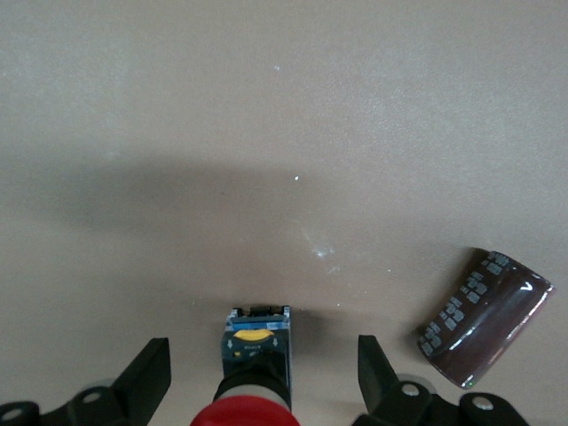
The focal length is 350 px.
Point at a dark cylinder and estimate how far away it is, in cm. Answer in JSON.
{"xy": [483, 319], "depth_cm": 15.5}
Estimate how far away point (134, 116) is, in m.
0.158
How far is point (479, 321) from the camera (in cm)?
15.5
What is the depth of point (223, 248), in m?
0.169
